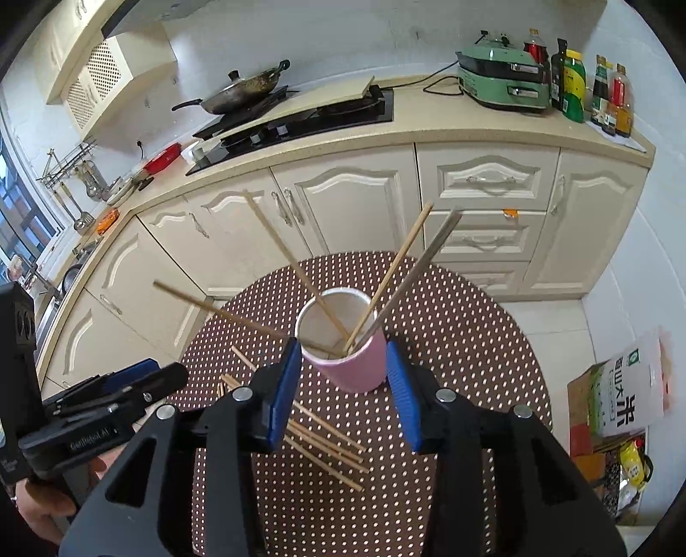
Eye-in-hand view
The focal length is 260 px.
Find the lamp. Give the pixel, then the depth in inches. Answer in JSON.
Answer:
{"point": null, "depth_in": null}
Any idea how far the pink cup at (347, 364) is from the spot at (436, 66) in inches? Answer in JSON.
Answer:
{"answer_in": 44.7}
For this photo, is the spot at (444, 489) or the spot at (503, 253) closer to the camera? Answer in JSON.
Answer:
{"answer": "spot at (444, 489)"}
